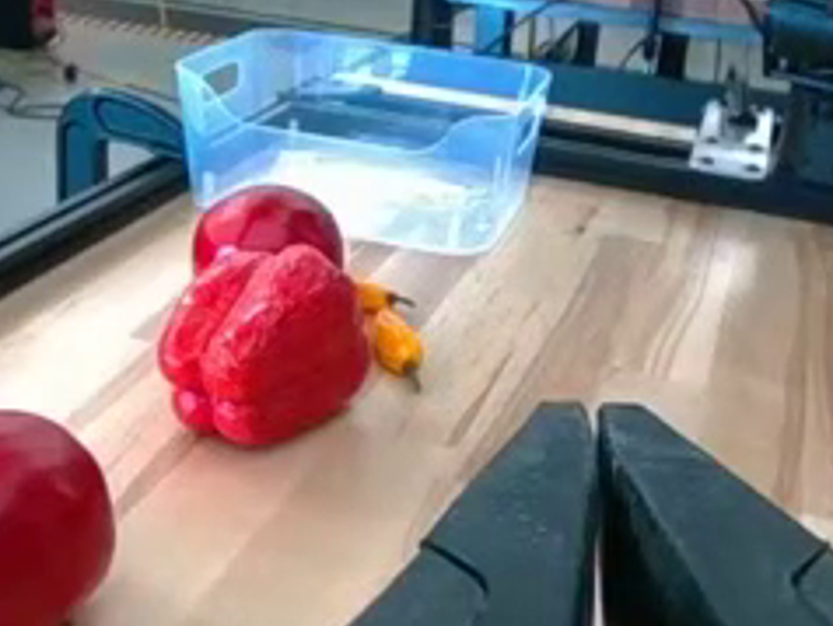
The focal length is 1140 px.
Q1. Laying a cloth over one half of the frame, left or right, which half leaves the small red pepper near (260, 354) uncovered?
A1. Right

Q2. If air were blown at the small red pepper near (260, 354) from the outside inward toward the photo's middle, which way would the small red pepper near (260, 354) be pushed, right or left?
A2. Right

